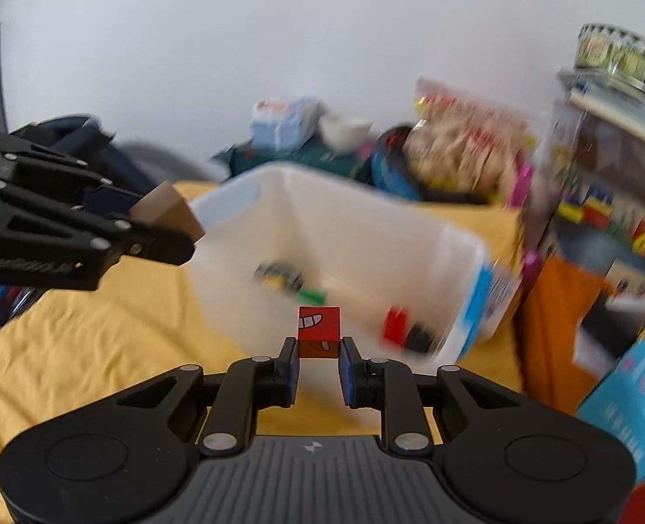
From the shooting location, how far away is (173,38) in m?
0.69

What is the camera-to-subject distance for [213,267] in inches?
9.68

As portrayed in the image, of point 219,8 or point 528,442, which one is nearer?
point 528,442

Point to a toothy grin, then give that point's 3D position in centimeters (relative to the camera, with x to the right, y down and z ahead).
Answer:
(319,331), at (-0.1, 3.1, 14.4)

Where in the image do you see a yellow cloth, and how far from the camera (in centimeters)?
[80,326], 32.1 centimeters

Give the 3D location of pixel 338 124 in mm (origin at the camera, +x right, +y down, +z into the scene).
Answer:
(31, -260, 582)

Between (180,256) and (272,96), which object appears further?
(272,96)

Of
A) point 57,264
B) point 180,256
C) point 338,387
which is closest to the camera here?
point 57,264

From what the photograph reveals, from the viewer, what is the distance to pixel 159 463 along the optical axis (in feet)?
0.14

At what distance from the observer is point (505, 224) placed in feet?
1.34

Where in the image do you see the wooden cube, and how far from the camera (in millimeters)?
[166, 214], 159 millimeters

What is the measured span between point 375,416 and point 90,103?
1.39m

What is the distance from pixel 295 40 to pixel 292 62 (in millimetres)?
56

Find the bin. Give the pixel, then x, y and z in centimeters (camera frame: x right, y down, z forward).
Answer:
[357,221], at (3.9, -4.6, 36.5)

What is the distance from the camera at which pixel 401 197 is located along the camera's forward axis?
541 millimetres

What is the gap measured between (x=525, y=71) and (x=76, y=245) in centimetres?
73.7

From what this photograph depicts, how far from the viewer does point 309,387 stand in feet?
0.97

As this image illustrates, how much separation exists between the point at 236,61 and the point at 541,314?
843 mm

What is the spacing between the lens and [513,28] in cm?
44.1

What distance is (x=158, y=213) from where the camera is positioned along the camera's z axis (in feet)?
0.52

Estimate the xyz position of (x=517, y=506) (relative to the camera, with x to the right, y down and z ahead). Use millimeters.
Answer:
(29, 35, 31)
